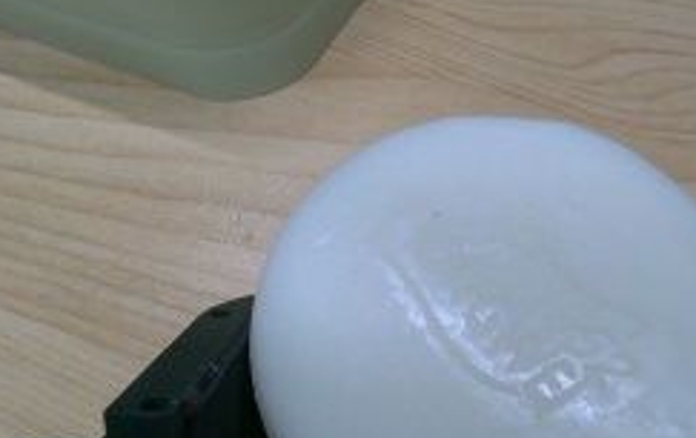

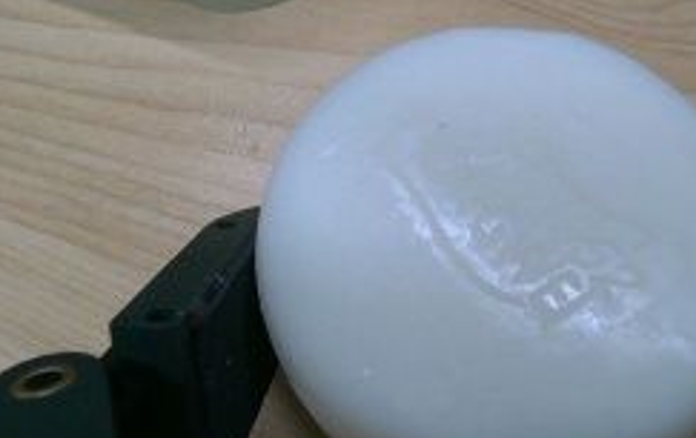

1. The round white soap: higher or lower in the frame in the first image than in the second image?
lower
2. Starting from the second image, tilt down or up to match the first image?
up
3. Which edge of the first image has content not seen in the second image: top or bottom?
top
